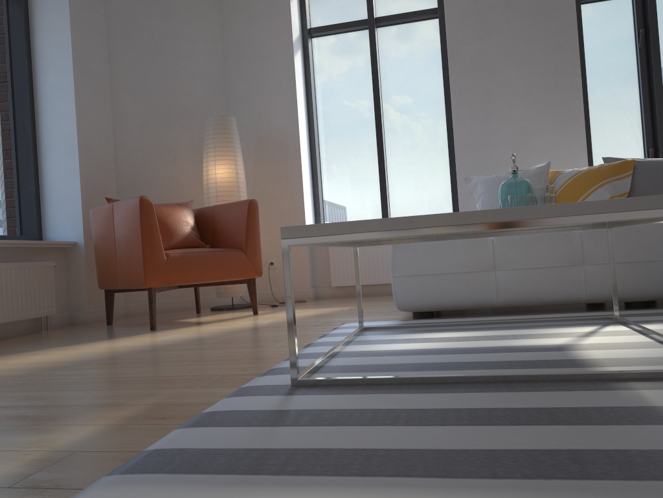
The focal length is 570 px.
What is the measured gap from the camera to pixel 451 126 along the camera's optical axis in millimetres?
5026

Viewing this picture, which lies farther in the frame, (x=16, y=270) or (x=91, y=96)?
(x=91, y=96)

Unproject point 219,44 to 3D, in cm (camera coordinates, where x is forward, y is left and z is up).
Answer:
(511, 100, 182)

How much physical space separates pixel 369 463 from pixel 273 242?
4.16m

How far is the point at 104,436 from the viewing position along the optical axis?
1250 mm

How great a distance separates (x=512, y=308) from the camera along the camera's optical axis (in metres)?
3.22

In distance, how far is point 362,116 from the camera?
17.5ft

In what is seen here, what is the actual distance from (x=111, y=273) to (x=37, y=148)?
51.1 inches

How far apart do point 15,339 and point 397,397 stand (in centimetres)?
292

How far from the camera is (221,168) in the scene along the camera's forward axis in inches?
178

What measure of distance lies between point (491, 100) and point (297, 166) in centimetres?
170

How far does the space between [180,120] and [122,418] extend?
3887 mm

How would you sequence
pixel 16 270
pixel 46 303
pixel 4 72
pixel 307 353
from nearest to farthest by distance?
pixel 307 353
pixel 16 270
pixel 46 303
pixel 4 72

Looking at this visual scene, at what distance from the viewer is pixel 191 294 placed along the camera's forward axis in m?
4.86

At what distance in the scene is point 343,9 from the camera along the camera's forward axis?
17.6 ft

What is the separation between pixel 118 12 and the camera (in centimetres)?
466

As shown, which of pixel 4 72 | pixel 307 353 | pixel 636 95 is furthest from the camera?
pixel 636 95

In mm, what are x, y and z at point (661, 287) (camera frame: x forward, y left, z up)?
(2688, -1544, -180)

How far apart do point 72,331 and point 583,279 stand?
3.03 m

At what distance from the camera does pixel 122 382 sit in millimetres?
1852

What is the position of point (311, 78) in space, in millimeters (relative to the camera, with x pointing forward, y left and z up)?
(5314, 189, 1579)

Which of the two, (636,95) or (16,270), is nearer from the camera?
(16,270)

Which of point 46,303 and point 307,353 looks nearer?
point 307,353
